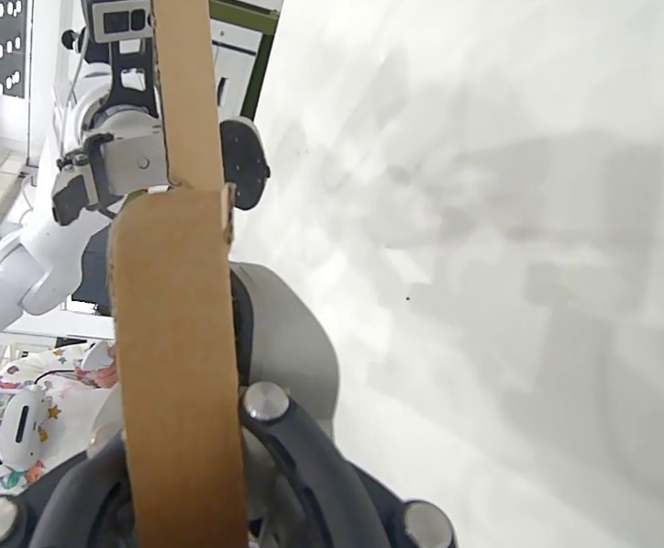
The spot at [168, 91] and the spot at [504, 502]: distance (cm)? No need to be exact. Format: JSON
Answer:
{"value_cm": 23}
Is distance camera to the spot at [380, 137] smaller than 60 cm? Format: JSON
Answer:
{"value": true}
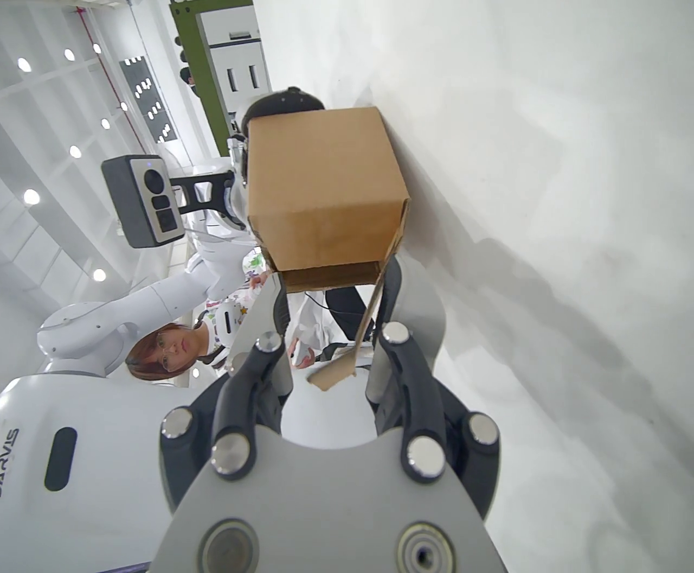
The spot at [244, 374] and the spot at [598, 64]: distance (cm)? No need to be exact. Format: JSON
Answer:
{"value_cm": 12}
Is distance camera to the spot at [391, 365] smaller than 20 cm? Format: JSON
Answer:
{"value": true}
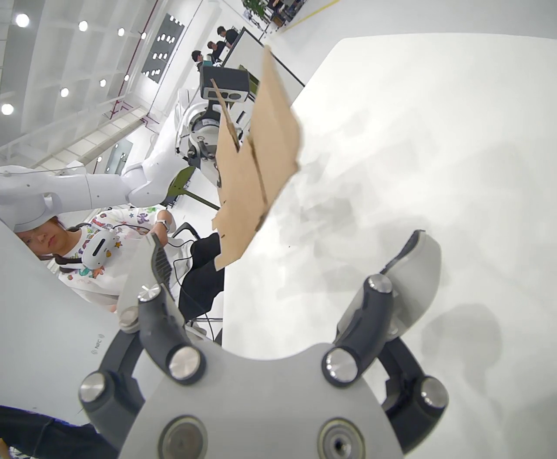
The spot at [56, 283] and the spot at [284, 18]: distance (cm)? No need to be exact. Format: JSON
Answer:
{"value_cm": 573}
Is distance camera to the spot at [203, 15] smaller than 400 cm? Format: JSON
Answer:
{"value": false}
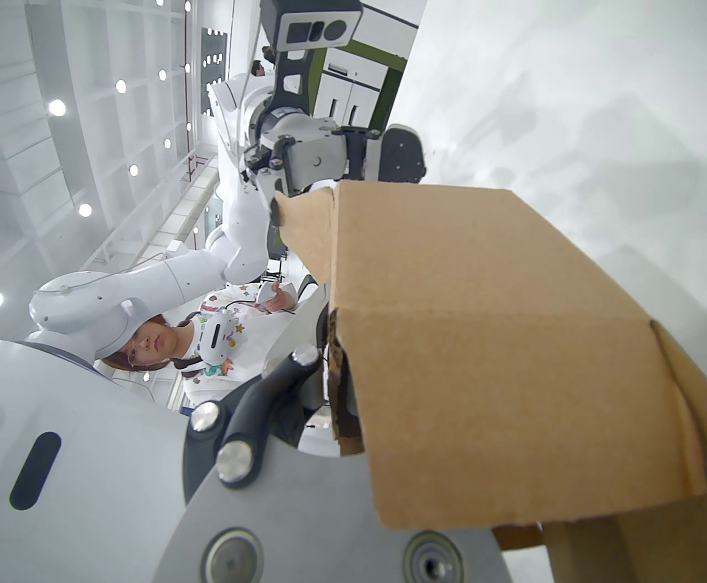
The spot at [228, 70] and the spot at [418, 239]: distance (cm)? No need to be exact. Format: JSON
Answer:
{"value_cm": 755}
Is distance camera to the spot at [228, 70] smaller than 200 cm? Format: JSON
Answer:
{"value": false}
